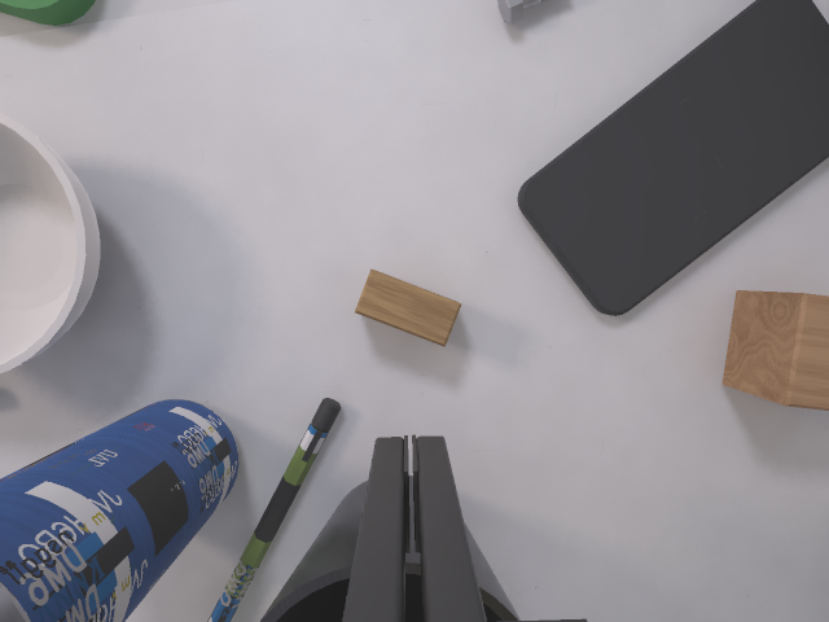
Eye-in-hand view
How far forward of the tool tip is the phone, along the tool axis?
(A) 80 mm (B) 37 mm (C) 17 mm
A
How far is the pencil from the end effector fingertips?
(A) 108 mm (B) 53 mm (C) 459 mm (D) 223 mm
A
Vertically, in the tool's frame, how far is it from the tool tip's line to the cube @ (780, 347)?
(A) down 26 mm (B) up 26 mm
B
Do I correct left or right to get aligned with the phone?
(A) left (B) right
B
